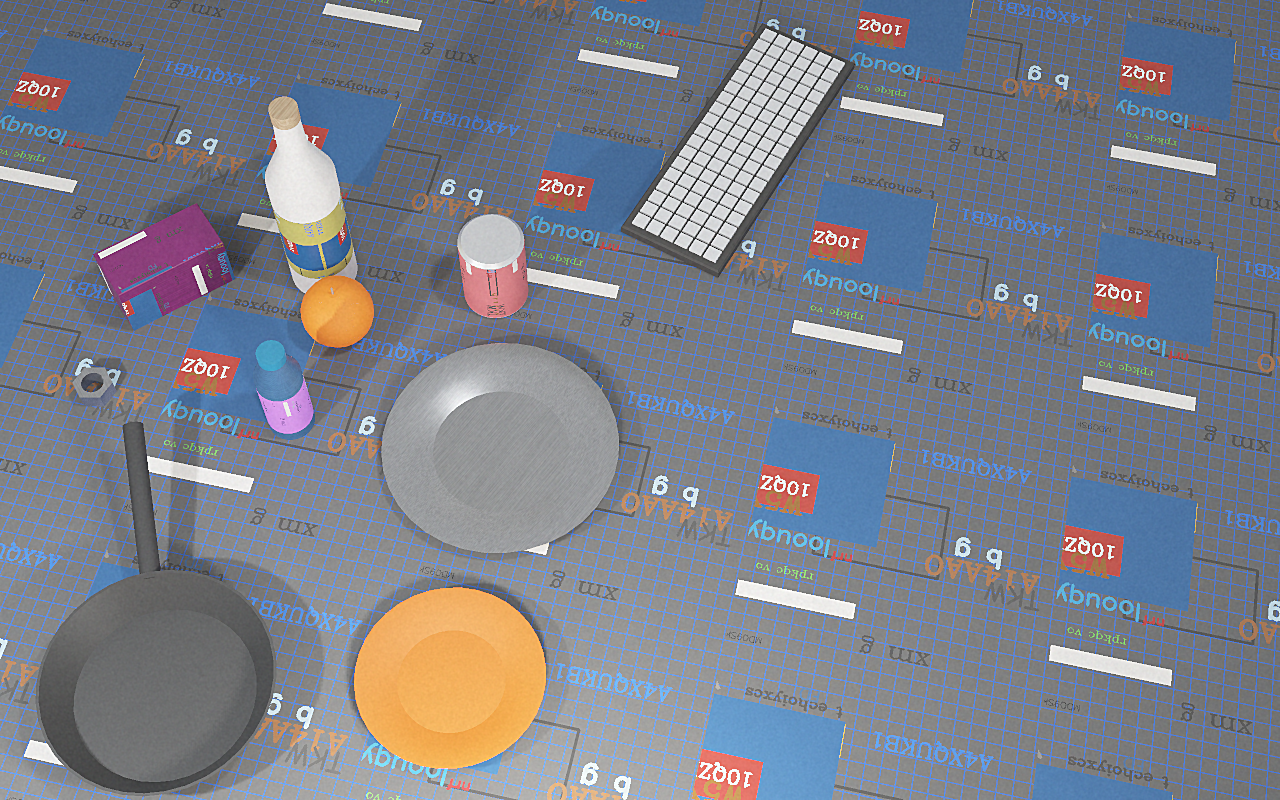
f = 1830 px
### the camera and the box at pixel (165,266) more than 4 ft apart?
yes

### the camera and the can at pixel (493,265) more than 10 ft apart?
no

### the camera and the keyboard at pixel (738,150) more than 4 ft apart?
yes

